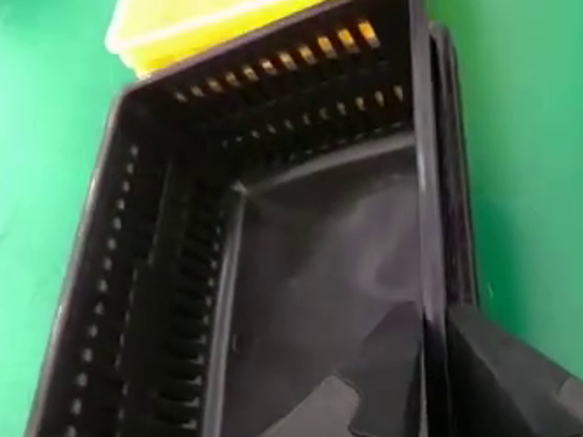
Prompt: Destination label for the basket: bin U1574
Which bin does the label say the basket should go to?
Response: U1574

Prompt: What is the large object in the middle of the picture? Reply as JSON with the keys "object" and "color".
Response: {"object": "basket", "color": "black"}

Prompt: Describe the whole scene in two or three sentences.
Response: A black plastic basket with slotted sides sits on a green surface, seemingly stacked on another one, and nothing is lying in it. A yellow object is partly visible behind it at the top of the picture. Dark gripper parts reach in from the bottom right.

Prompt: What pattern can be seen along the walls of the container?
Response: Rows of small slots

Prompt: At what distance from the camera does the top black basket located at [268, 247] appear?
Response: 21 centimetres

